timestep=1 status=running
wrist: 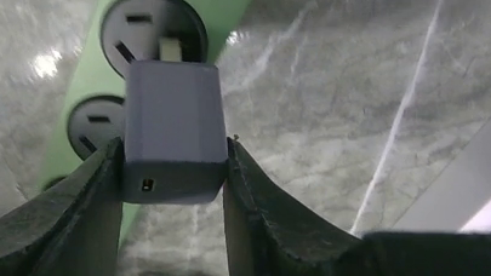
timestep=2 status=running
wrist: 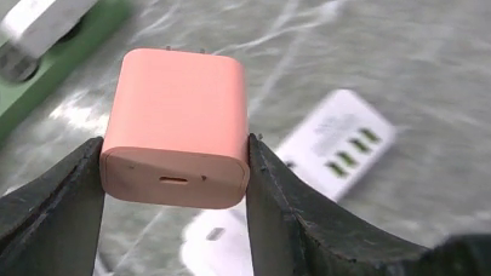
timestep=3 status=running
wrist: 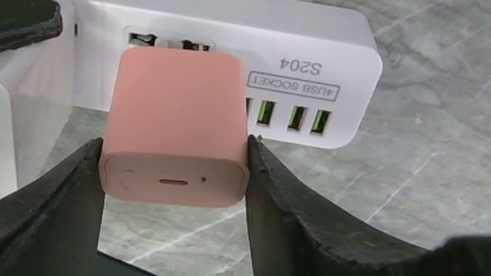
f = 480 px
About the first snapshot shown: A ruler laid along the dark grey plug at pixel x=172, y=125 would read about 41 millimetres.
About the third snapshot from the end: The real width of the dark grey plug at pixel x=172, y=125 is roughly 28 millimetres.
